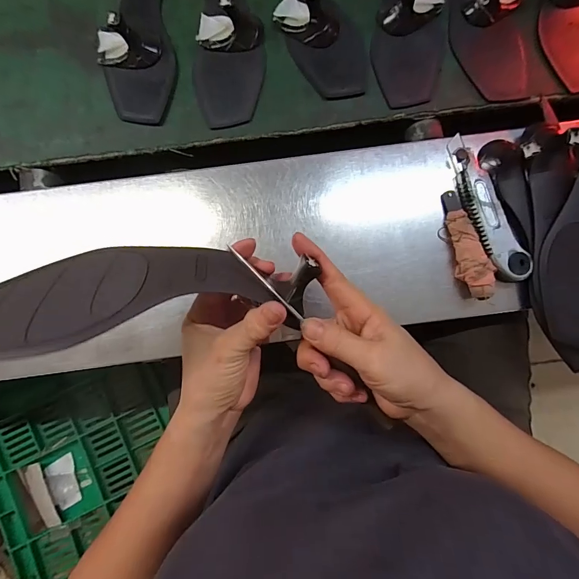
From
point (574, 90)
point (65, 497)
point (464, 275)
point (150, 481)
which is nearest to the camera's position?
point (150, 481)

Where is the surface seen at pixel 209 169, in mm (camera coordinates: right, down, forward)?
(-88, -134, 390)

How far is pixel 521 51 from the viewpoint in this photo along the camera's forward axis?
1.302 feet

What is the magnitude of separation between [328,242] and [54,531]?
63.0 cm

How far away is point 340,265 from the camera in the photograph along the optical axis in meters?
0.379

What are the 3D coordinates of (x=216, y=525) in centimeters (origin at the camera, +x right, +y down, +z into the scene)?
(-4.2, 13.7, 22.3)

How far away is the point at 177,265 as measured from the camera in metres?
0.252

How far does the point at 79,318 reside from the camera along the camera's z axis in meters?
0.221

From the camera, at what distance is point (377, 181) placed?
379 mm

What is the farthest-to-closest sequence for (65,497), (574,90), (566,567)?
(65,497) → (574,90) → (566,567)

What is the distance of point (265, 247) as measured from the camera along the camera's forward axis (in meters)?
0.382

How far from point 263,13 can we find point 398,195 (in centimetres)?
27.5

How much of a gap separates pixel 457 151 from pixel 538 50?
17.6cm

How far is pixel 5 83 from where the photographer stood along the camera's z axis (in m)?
0.417

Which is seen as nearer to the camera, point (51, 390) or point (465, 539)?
point (465, 539)

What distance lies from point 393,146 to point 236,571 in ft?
1.261

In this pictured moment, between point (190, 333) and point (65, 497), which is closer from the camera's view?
point (190, 333)

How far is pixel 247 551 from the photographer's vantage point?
0.208m

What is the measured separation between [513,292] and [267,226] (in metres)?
0.273

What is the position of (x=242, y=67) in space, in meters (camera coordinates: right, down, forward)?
(-0.055, -0.266, 0.410)

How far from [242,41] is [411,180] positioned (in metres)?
0.255

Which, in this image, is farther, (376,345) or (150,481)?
(150,481)

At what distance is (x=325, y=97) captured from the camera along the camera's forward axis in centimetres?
40.5
